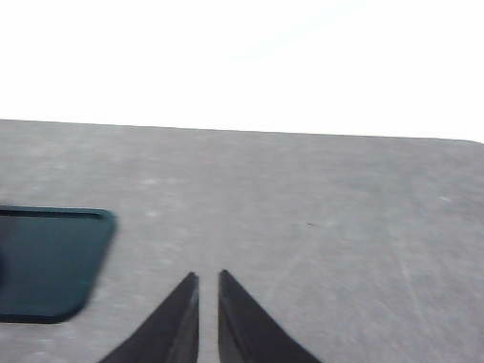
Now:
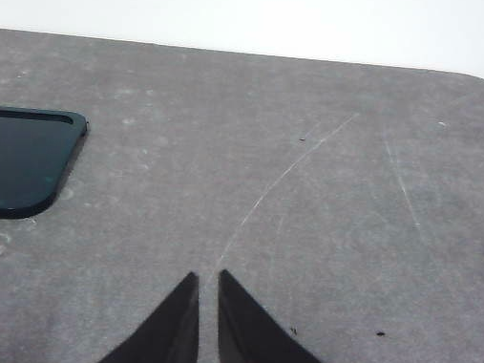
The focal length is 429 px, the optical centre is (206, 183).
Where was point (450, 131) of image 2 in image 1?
[453, 206]
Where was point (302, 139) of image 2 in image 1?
[310, 224]
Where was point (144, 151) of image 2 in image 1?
[166, 245]
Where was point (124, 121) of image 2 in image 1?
[149, 214]
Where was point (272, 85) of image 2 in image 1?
[283, 165]
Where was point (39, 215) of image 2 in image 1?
[74, 318]
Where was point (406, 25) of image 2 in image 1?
[408, 99]
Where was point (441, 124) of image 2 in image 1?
[445, 199]
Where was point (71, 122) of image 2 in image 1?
[99, 220]
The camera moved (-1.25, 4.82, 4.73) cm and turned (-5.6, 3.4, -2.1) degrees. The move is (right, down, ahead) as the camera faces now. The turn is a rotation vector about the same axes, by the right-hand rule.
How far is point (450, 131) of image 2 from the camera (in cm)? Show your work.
In image 1: (453, 206)
Lens distortion: small
With the camera's turn undone = (453, 206) rotated by (5.6, -3.4, 2.1) degrees = (420, 172)
Disparity in y = 172 - 131 = 41 px
Pixels from centre = 172 - 183 = -11 px
Depth = (focal length * move down - pixels from centre * move ahead) / disparity = (429 * 4.82 - (-11) * 4.73) / 41 = (2067.78 - (-52.03)) / 41 = 2119.81 / 41 = 51.7 cm
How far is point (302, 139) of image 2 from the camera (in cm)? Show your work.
In image 1: (310, 224)
Lens distortion: small
With the camera's turn undone = (310, 224) rotated by (5.6, -3.4, 2.1) degrees = (282, 185)
Disparity in y = 185 - 139 = 46 px
Pixels from centre = 185 - 183 = 2 px
Depth = (focal length * move down - pixels from centre * move ahead) / disparity = (429 * 4.82 - 2 * 4.73) / 46 = (2067.78 - 9.46) / 46 = 2058.32 / 46 = 44.7 cm
